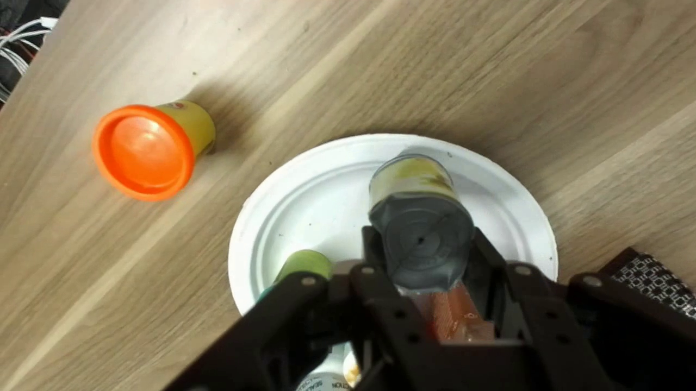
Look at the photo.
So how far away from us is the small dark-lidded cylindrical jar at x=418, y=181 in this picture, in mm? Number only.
176
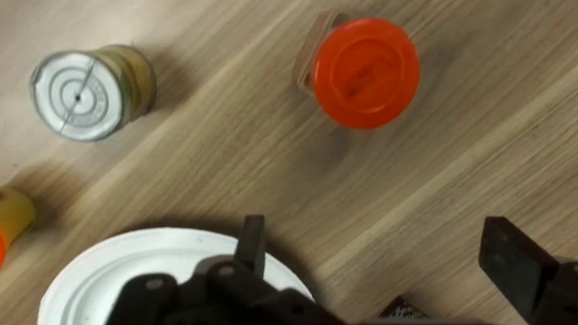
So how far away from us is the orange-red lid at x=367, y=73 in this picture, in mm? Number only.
163
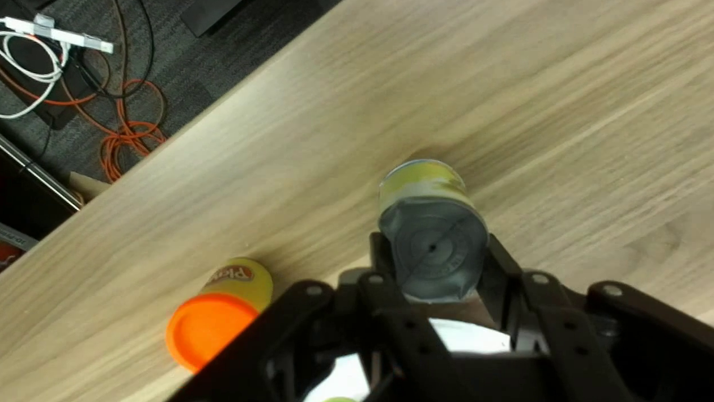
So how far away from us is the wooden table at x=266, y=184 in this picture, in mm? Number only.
238
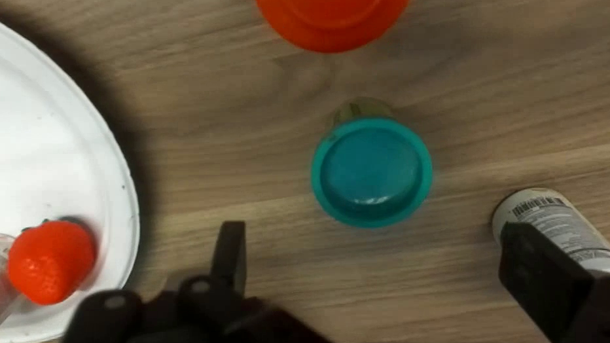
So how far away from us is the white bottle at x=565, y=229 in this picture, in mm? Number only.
222
